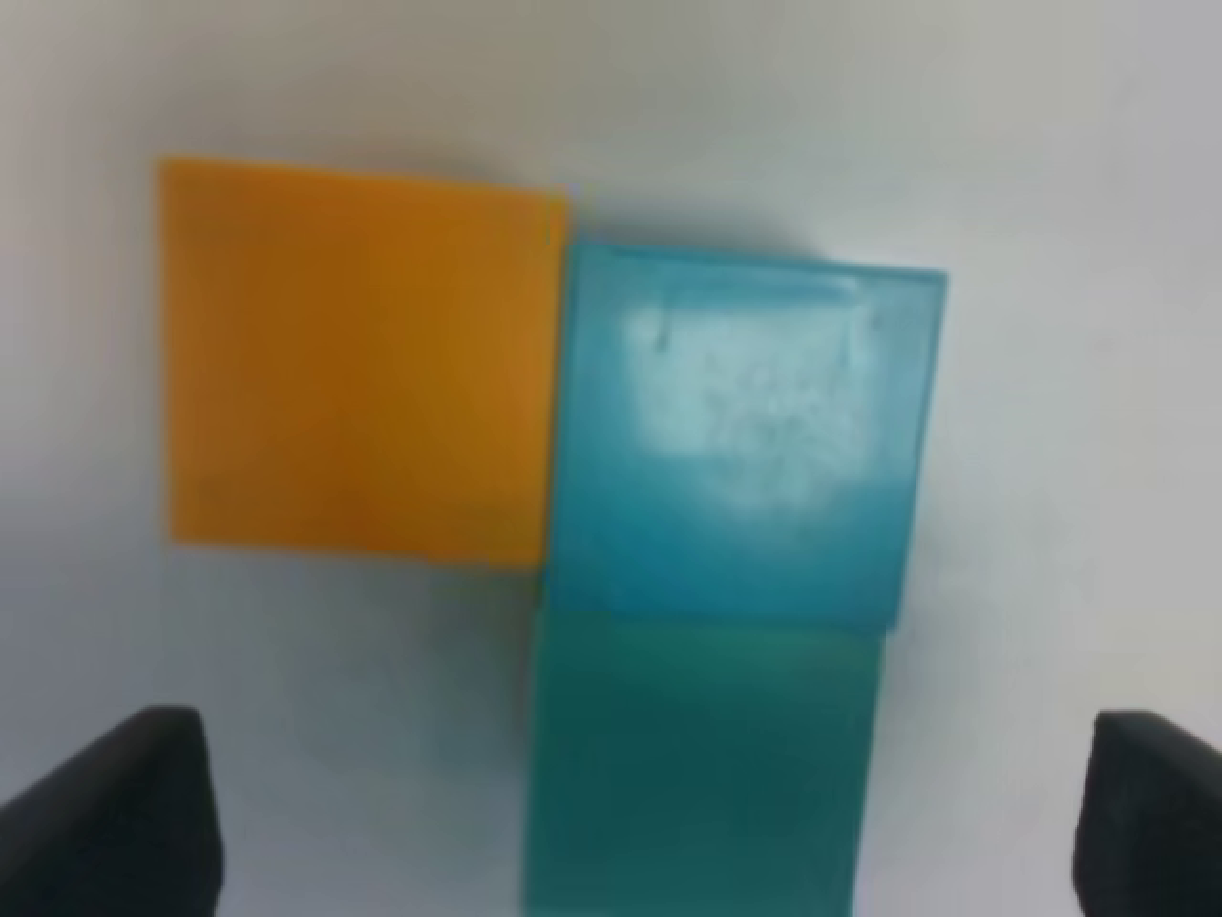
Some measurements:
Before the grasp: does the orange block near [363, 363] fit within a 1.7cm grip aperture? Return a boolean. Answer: false
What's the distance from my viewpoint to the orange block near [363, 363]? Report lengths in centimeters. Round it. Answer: 12cm
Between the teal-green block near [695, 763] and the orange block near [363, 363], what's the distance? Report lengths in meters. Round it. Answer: 0.06m
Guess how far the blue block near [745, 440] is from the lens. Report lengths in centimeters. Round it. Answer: 12cm
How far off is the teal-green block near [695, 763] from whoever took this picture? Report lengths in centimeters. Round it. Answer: 13cm
